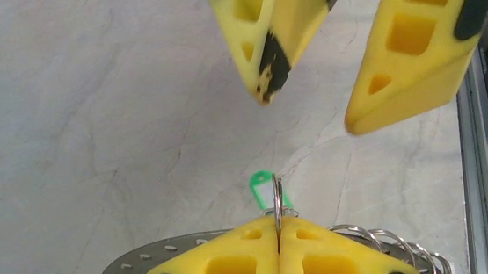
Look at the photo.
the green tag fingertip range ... 19 cm
